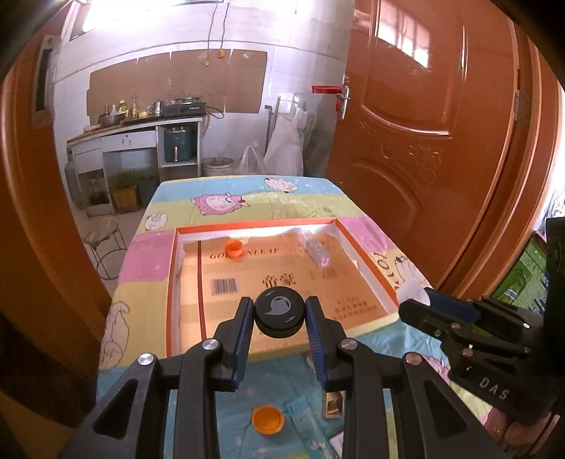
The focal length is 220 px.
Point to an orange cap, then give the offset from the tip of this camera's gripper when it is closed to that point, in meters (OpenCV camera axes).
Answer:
(233, 248), offset (-0.076, -0.033, 0.217)

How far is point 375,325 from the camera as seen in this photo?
24.5cm

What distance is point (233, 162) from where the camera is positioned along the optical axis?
1763 mm

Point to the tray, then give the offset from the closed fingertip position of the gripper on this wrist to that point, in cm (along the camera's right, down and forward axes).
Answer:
(367, 272), offset (14.2, 0.6, 20.2)

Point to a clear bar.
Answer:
(315, 248)

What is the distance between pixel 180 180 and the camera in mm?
569

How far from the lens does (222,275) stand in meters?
0.303

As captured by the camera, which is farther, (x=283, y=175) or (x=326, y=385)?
(x=283, y=175)

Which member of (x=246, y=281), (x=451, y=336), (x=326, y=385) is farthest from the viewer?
(x=246, y=281)

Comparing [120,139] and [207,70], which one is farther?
[207,70]

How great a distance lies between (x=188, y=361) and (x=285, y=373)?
0.579 ft

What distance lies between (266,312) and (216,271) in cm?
21.1

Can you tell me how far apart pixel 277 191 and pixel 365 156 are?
52.1 centimetres

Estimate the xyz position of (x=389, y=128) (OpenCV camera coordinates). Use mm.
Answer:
(414, -449, 658)

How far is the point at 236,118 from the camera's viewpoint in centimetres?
173.7

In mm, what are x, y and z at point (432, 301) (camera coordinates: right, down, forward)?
(125, 45, 143)

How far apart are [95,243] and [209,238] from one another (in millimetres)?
973

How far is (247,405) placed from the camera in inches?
6.78

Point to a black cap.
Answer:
(280, 311)

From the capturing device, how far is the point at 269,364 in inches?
8.39

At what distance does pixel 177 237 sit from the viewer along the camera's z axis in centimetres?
32.5
